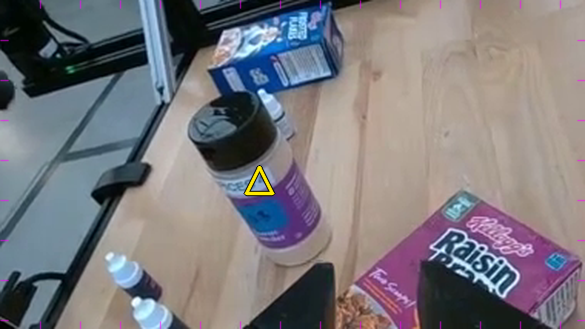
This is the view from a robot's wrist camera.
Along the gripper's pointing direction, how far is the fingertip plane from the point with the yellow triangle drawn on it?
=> 164 mm
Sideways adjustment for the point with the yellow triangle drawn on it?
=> Left 47 mm
